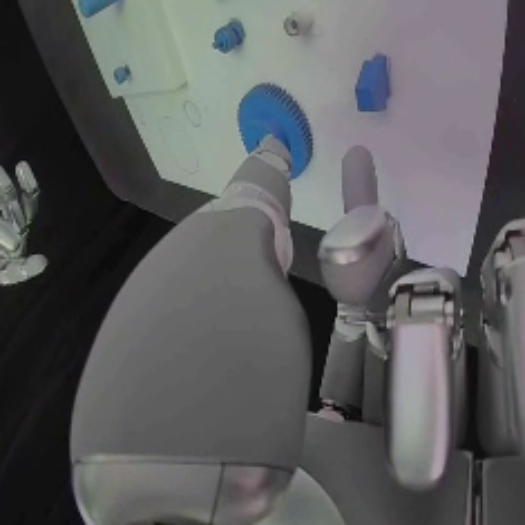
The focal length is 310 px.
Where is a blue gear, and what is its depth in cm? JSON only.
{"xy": [266, 108], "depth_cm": 19.6}
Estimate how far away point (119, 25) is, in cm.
21.5
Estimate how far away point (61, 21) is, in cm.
27.8
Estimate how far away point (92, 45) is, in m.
0.253
